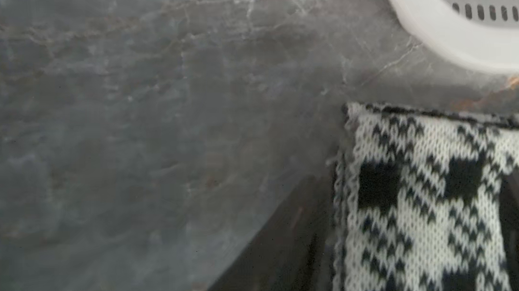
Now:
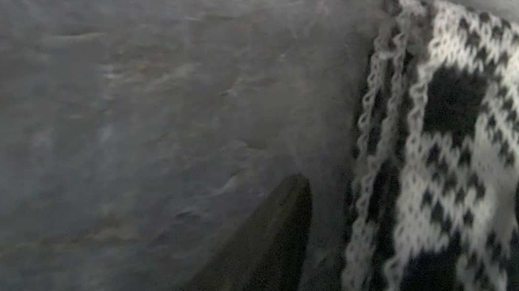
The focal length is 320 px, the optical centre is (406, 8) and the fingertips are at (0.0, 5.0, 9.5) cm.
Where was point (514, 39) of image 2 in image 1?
[417, 130]
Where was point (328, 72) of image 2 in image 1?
[325, 162]
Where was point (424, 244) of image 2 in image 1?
[367, 288]
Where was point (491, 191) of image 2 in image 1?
[418, 243]
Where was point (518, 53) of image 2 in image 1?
[422, 140]
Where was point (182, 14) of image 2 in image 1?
[227, 141]
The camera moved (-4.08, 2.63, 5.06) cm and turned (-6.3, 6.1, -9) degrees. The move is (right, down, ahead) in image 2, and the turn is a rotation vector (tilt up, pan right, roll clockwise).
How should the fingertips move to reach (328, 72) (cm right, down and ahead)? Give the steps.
In image 1: (325, 162)
Lens distortion: small
Corrected for the turn = (325, 162) rotated by (6.3, -6.1, 9) degrees = (272, 109)
Shift in x = 272 - 328 = -56 px
Pixels from centre = 272 - 406 = -134 px
Depth = (focal length · move right - pixels from centre · move ahead) / shift = (320 · (-4.08) - (-134) · 5.06) / (-56) = (-1305.6 - (-678.04)) / (-56) = -627.56 / (-56) = 11.2 cm
Right of the camera ≈ -2.8 cm
Down from the camera ≈ 2.1 cm
Offset = (right, down, depth) - fingertips = (-2.8, 2.1, 11.2) - (0.0, 5.0, 9.5) = (-2.8, -2.9, 1.7) cm
Between the fingers? no
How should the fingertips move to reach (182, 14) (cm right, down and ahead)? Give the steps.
In image 1: (227, 141)
Lens distortion: small, but non-square pixels can throw off triangulation
Estimated depth ≈ 9.8 cm
Right of the camera = (x - centre x) · depth / focal length = (182 - 406) · 9.8 / 320 = -6.9 cm
Down from the camera = (y - centre y) · depth / focal length = (14 - 8) · 9.8 / 320 = 0.2 cm
Offset = (right, down, depth) - fingertips = (-6.9, 0.2, 9.8) - (0.0, 5.0, 9.5) = (-6.9, -4.8, 0.3) cm
Between the fingers? no
